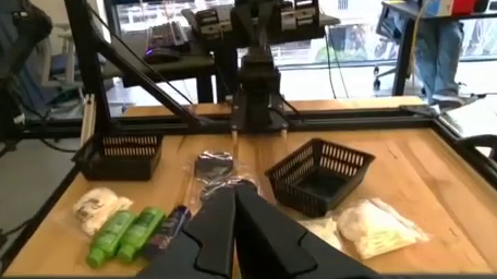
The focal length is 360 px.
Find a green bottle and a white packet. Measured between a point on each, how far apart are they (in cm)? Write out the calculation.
Green bottle: pixel (106, 241), depth: about 48.8 cm
White packet: pixel (375, 227), depth: about 47.1 cm
Gap across the image: about 36.5 cm
Depth gap = 48.8 - 47.1 = 1.7 cm
Distance = sqrt(gap across the image^2 + depth gap^2) = sqrt(36.5^2 + 1.7^2) = 36.5 cm
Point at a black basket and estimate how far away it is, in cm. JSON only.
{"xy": [317, 176], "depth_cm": 62.2}
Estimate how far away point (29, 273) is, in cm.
47.9
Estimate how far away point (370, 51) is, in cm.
330.3
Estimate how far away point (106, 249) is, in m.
0.479
